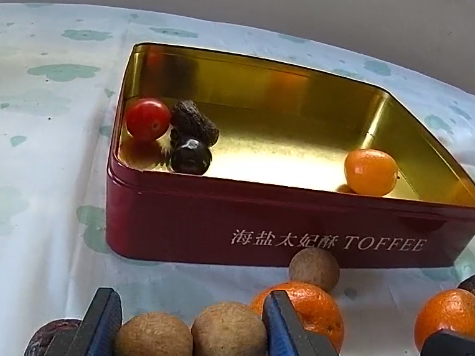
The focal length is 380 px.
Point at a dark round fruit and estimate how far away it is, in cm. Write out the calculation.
Position in the image: (190, 157)
Endpoints: (171, 153), (211, 158)
Apparent size = sqrt((211 - 171)^2 + (158 - 153)^2) = 40 px
Physical size ≈ 2.4 cm
Depth = focal length * physical size / apparent size = 380 * 2.4 / 40 = 22.8 cm
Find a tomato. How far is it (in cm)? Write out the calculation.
Position in the image: (149, 118)
Endpoints: (147, 98), (147, 140)
Apparent size = 140 - 98 = 42 px
Physical size ≈ 2.8 cm
Depth = focal length * physical size / apparent size = 380 * 2.8 / 42 = 25.3 cm
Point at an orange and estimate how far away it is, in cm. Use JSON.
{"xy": [453, 309], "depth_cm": 13.0}
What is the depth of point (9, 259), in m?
0.17
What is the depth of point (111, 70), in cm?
35.6
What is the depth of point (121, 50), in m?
0.41
